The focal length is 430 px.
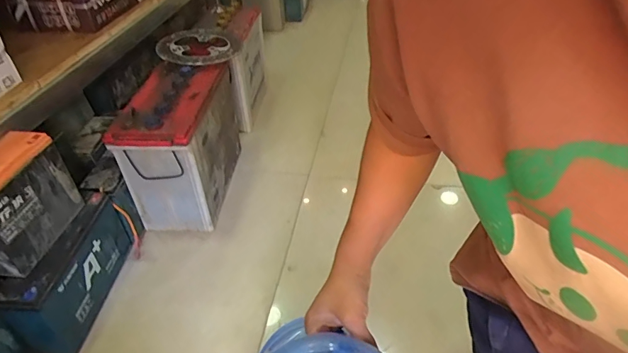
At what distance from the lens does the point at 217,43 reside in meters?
1.126

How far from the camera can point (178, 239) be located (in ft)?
3.186

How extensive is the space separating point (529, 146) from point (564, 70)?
0.127 ft

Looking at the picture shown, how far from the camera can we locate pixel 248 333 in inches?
31.62

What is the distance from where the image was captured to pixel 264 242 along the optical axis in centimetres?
98.7

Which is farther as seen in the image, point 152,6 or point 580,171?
point 152,6

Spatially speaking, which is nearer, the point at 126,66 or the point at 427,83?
the point at 427,83

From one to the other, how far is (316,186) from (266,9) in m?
0.904

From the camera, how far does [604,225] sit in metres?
0.212

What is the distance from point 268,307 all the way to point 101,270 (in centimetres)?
34.1

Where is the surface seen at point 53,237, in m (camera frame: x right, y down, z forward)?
(-0.460, 0.107, 0.757)

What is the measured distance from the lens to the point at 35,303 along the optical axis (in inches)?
26.60

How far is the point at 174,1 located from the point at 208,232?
0.715 metres

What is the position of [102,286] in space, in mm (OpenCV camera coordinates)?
(-423, 219, 857)

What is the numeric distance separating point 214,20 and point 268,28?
61.8 centimetres

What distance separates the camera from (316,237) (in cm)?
99.3

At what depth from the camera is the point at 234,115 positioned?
3.917ft

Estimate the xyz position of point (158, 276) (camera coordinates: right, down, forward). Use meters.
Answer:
(-0.319, 0.204, 0.881)

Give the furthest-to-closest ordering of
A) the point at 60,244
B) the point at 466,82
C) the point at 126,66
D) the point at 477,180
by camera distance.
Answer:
the point at 126,66
the point at 60,244
the point at 477,180
the point at 466,82

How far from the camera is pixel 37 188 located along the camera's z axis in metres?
0.704

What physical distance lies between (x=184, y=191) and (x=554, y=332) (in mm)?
744

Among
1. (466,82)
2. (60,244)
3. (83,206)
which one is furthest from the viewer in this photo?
(83,206)
